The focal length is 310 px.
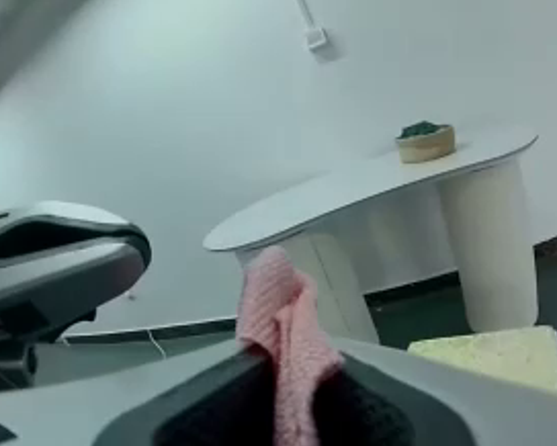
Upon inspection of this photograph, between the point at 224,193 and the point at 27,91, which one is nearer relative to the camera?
the point at 224,193

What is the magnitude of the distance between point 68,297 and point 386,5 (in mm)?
1465

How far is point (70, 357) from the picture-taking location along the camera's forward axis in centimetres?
238.4

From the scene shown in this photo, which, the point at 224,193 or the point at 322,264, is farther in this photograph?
the point at 224,193

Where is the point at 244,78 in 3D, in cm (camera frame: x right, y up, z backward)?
(-16.5, 68.3, -136.0)

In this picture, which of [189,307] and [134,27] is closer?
[134,27]

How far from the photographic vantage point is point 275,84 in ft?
4.375

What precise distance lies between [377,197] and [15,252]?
84.5 cm

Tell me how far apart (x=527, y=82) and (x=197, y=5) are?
1597mm

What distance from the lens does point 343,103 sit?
1.289 m

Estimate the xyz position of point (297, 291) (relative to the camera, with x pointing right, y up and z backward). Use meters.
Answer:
(0.007, -0.027, -0.120)

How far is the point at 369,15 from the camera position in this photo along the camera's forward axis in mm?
1116

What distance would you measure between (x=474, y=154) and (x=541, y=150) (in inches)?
26.90

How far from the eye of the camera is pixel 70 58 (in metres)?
1.580

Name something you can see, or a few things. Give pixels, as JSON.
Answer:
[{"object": "cloth", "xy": [289, 385]}]

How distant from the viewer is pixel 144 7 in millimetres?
1349

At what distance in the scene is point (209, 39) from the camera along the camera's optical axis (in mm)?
1331

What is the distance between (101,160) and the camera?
1.766 metres
